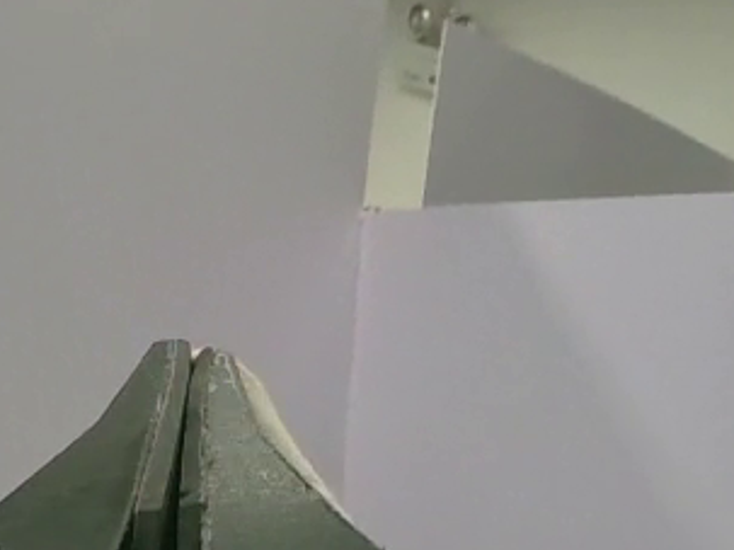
* **point (536, 347) depth estimate:** 40 inches
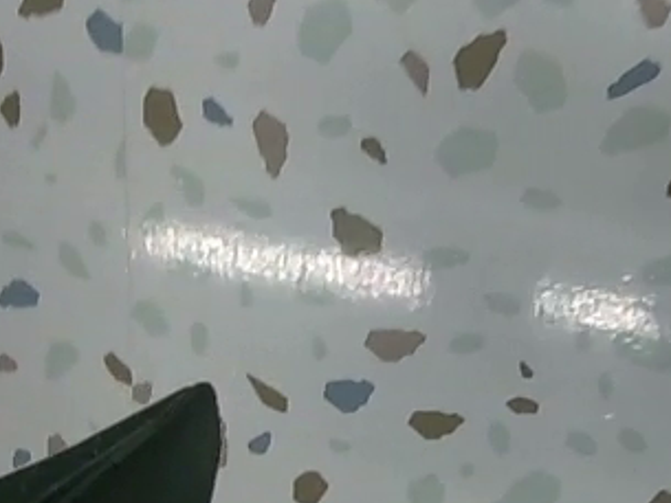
* **point (5, 266) depth estimate:** 14 inches
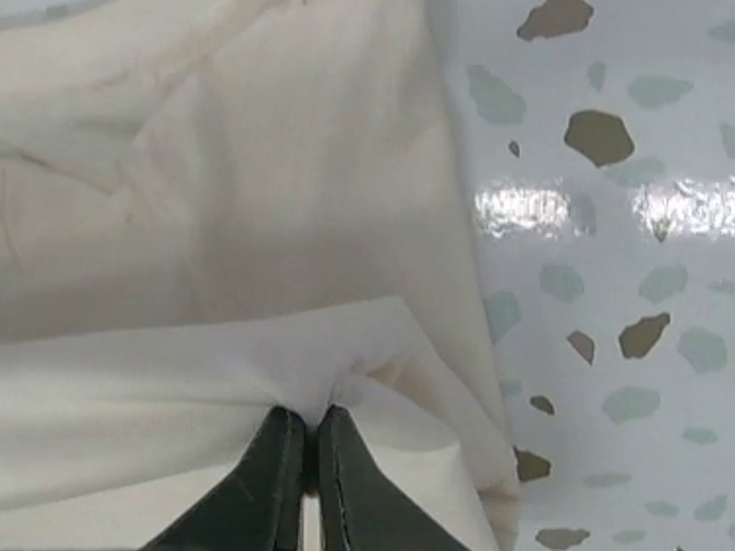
* **point (97, 189) depth estimate:** 11 inches
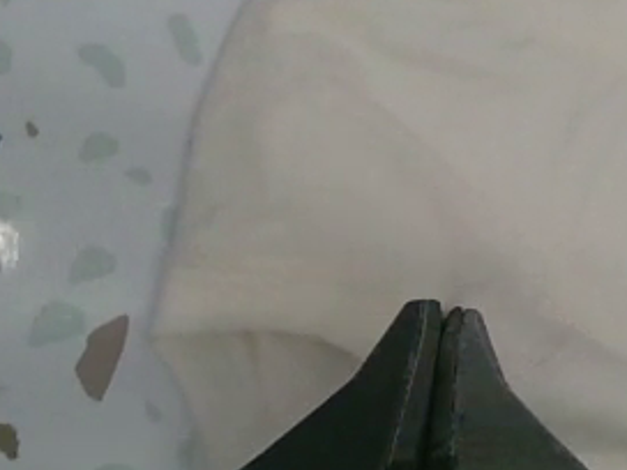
* **point (316, 40) depth estimate:** 13 inches
